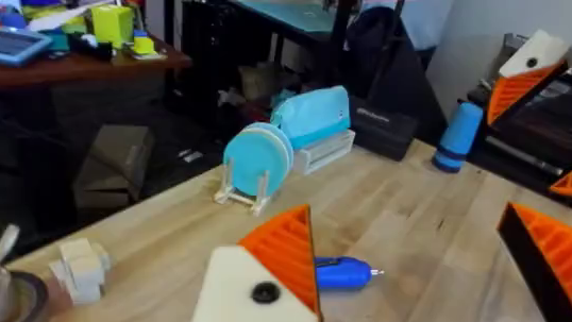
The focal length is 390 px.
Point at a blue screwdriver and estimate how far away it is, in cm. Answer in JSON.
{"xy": [346, 272], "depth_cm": 55.2}
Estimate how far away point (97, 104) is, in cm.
259.7
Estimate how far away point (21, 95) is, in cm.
125.4
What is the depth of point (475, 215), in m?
0.82
